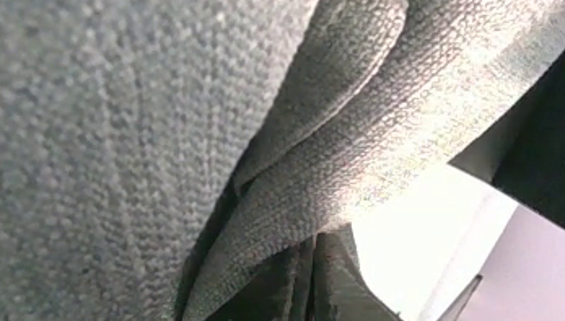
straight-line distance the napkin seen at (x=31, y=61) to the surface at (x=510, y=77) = 9.1 cm
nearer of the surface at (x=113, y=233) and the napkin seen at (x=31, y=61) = The napkin seen at (x=31, y=61)
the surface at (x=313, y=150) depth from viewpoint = 11.0 cm
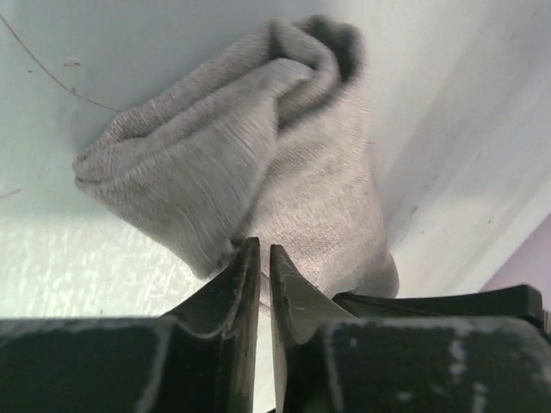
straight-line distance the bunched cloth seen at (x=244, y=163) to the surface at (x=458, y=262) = 47.6 cm
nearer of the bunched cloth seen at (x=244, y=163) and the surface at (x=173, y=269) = The bunched cloth seen at (x=244, y=163)
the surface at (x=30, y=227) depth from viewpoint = 10.7 cm
